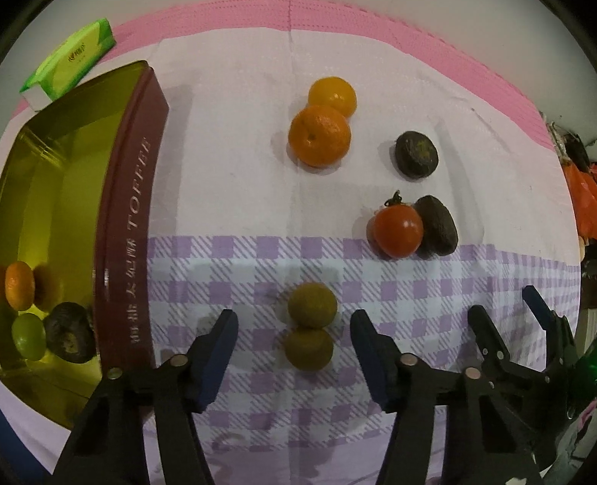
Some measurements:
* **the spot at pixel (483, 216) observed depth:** 146 mm
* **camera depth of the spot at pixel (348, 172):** 150 mm
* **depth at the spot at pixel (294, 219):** 137 mm
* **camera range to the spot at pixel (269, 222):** 135 mm
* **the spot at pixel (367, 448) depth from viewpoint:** 111 mm
